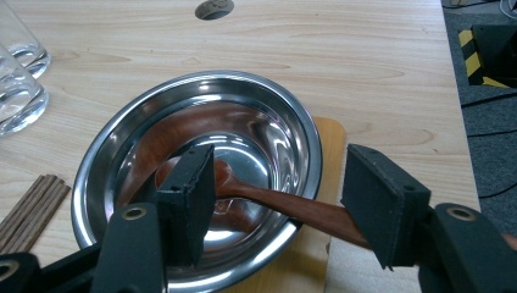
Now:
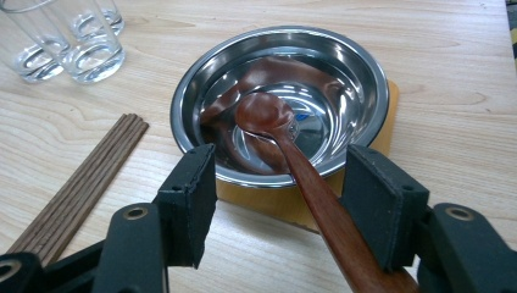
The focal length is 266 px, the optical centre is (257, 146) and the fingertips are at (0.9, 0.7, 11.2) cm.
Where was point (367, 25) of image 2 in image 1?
[312, 54]
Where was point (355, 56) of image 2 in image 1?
[279, 99]
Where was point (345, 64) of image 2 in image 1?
[272, 107]
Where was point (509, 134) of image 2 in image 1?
[457, 179]
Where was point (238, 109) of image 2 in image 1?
[158, 176]
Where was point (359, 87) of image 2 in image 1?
[287, 130]
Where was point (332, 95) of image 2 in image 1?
[265, 141]
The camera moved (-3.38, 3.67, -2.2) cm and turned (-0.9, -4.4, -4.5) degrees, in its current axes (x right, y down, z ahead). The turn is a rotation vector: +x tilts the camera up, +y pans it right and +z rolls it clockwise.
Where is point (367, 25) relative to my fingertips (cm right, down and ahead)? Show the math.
Match in image 1: (312, 54)
Lens distortion: small
With the camera's turn undone = (312, 54) rotated by (0.9, 4.4, 4.5) degrees = (342, 53)
Disparity in y = 53 - 25 = 28 px
Pixels from centre = 53 - 146 = -93 px
Depth = (focal length * move down - pixels from centre * move ahead) / disparity = (266 * 3.67 - (-93) * (-2.2)) / 28 = (976.22 - 204.6) / 28 = 771.62 / 28 = 27.6 cm
Right of the camera ≈ 11.5 cm
Down from the camera ≈ -12.7 cm
From the fingertips = (right, down, depth) - fingertips = (11.5, -12.7, 27.6) - (0.9, 0.7, 11.2) = (10.6, -13.4, 16.4) cm
Would closing now pinch that exact spot? no
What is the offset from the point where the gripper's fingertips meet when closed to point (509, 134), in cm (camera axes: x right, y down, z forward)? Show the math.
Match in image 1: (457, 179)
Lens distortion: small
With the camera's turn undone = (457, 179) rotated by (0.9, 4.4, 4.5) degrees = (487, 194)
Disparity in y = 194 - 134 = 60 px
Pixels from centre = 194 - 146 = 48 px
Depth = (focal length * move down - pixels from centre * move ahead) / disparity = (266 * 3.67 - 48 * (-2.2)) / 60 = (976.22 - (-105.6)) / 60 = 1081.82 / 60 = 18.0 cm
Right of the camera = (x - centre x) * depth / focal length = (509 - 257) * 18.0 / 266 = 17.1 cm
Down from the camera = (y - centre y) * depth / focal length = (134 - 146) * 18.0 / 266 = -0.8 cm
From the fingertips = (right, down, depth) - fingertips = (17.1, -0.8, 18.0) - (0.9, 0.7, 11.2) = (16.2, -1.5, 6.8) cm
Would closing now pinch that exact spot? no
